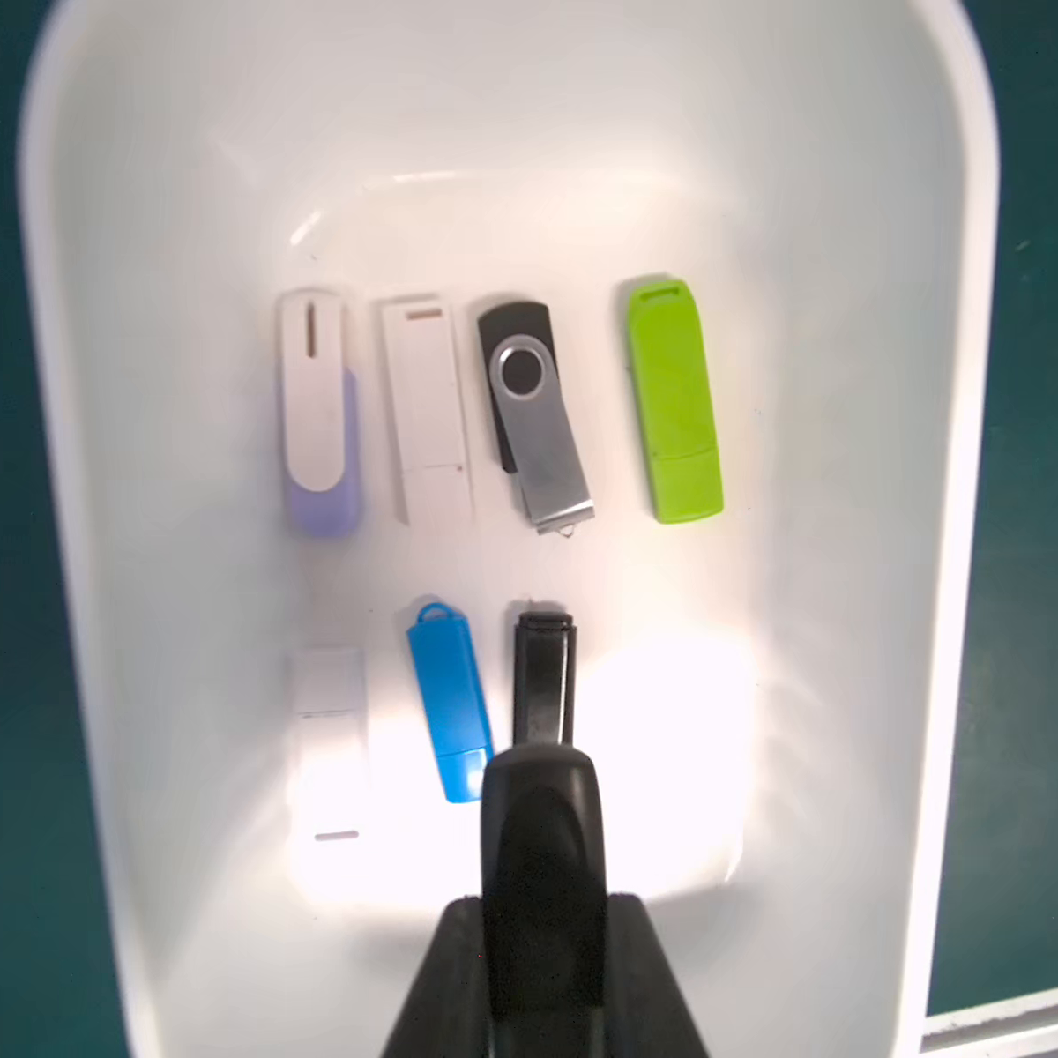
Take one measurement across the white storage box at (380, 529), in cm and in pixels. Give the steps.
True size ≈ 17.5 cm
Edges: (60, 529), (970, 529)
Apparent size = 970 - 60 = 910 px
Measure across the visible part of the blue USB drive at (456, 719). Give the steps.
True size ≈ 5.6 cm
Edges: (432, 604), (474, 800)
Apparent size = sqrt((474 - 432)^2 + (800 - 604)^2) = 200 px
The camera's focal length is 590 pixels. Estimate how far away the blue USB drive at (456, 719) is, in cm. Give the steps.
Depth = focal length * true size / apparent size = 590 * 5.6 / 200 = 16.5 cm
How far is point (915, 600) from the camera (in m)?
0.126
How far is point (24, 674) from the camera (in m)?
0.178
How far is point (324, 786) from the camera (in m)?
0.180
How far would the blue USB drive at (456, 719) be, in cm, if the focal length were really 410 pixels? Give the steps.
Depth = focal length * true size / apparent size = 410 * 5.6 / 200 = 11.5 cm
